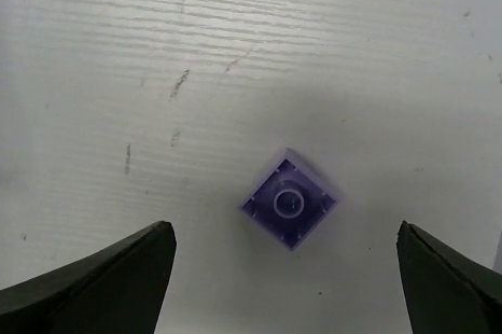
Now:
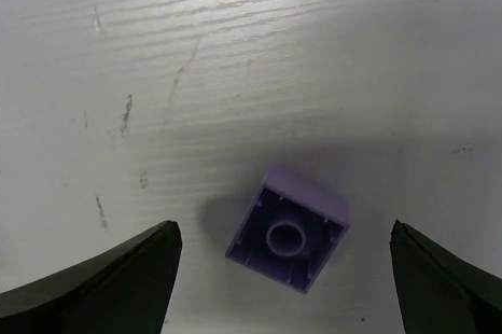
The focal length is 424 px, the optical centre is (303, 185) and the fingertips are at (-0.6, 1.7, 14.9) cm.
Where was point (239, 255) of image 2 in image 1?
[249, 210]
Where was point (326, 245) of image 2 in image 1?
[317, 214]
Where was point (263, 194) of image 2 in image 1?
[282, 164]
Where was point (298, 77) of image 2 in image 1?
[320, 88]
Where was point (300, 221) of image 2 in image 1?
[302, 191]
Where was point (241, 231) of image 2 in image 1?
[257, 190]
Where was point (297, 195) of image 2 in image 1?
[306, 170]
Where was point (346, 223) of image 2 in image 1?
[337, 198]
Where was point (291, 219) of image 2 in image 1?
[295, 188]
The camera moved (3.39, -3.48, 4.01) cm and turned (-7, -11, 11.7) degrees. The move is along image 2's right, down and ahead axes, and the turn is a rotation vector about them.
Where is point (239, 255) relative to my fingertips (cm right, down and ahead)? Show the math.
In image 1: (249, 210)
Lens distortion: small
Corrected for the turn = (249, 210) rotated by (7, 11, -11.7) degrees = (331, 160)
Shift in y = 160 - 255 = -95 px
Pixels from centre = 160 - 185 = -25 px
Depth = (focal length * move down - pixels from centre * move ahead) / shift = (424 * (-3.48) - (-25) * 4.01) / (-95) = (-1475.52 - (-100.25)) / (-95) = -1375.27 / (-95) = 14.5 cm
Right of the camera = (x - centre x) * depth / focal length = (239 - 303) * 14.5 / 424 = -2.2 cm
Down from the camera = (y - centre y) * depth / focal length = (255 - 185) * 14.5 / 424 = 2.4 cm
From the fingertips = (right, down, depth) - fingertips = (-2.2, 2.4, 14.5) - (-0.6, 1.7, 14.9) = (-1.6, 0.7, -0.4) cm
Would closing now pinch that exact spot? yes
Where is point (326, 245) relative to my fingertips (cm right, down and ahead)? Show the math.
In image 1: (317, 214)
Lens distortion: small
Corrected for the turn = (317, 214) rotated by (7, 11, -11.7) degrees = (400, 150)
Shift in y = 150 - 245 = -95 px
Pixels from centre = 150 - 185 = -35 px
Depth = (focal length * move down - pixels from centre * move ahead) / shift = (424 * (-3.48) - (-35) * 4.01) / (-95) = (-1475.52 - (-140.35)) / (-95) = -1335.17 / (-95) = 14.1 cm
Right of the camera = (x - centre x) * depth / focal length = (326 - 303) * 14.1 / 424 = 0.8 cm
Down from the camera = (y - centre y) * depth / focal length = (245 - 185) * 14.1 / 424 = 2.0 cm
From the fingertips = (right, down, depth) - fingertips = (0.8, 2.0, 14.1) - (-0.6, 1.7, 14.9) = (1.4, 0.3, -0.8) cm
Would closing now pinch that exact spot? yes
